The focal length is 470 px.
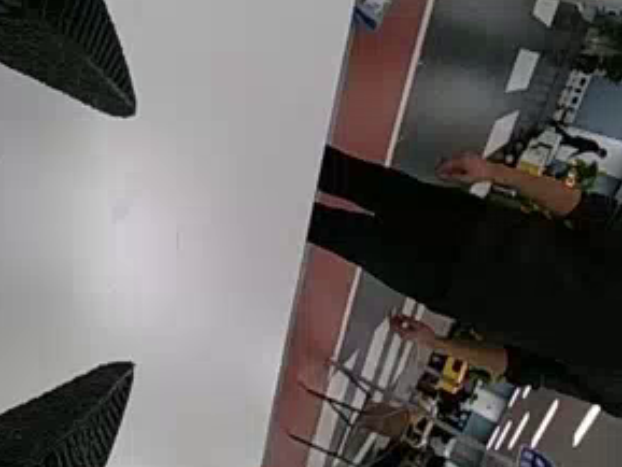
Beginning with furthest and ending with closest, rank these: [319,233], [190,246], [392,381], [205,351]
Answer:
[392,381]
[319,233]
[205,351]
[190,246]

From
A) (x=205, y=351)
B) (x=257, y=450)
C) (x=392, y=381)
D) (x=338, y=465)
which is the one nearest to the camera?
(x=205, y=351)

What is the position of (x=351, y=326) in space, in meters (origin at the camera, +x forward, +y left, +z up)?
(3.839, -0.339, -0.766)

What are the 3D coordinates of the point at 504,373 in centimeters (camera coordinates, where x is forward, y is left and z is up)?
(126.4, -53.5, -38.7)

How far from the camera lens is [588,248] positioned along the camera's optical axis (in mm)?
1104

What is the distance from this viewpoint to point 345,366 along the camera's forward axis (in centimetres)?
411.9

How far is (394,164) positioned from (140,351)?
2953mm

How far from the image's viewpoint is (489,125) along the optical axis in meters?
5.282

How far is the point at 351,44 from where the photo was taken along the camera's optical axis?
7.110 ft

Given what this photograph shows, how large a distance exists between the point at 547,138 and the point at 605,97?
931 mm

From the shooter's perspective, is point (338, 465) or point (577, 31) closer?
point (338, 465)

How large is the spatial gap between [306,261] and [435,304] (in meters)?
1.465

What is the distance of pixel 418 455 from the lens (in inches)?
286.44

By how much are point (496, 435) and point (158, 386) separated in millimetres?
8675

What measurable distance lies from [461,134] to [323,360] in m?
2.468

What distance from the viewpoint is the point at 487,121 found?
5146 millimetres

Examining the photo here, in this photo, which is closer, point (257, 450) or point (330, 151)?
point (257, 450)

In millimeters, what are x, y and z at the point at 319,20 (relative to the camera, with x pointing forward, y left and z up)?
(414, -8, 189)

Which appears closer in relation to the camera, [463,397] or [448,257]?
[448,257]

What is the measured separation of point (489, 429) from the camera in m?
7.767

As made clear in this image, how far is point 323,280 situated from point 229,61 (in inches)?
106.48

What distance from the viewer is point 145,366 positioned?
39.4cm

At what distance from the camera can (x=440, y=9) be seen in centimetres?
283.0
